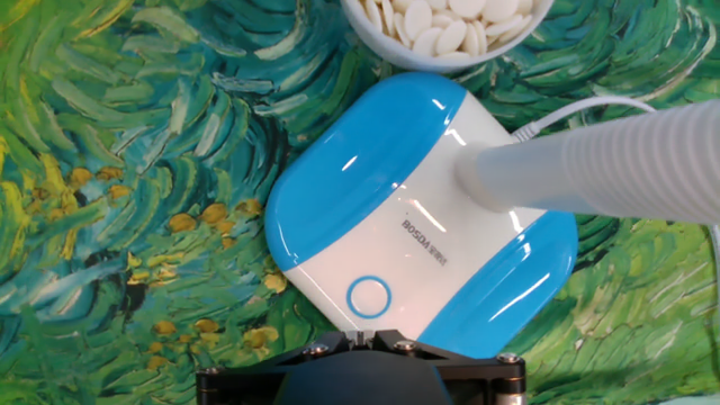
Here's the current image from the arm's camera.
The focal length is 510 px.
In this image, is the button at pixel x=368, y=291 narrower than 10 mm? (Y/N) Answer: N.
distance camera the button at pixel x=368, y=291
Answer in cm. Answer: 30.5
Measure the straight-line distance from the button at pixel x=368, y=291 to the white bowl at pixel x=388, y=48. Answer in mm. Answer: 141
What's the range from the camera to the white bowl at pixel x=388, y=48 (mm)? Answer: 283
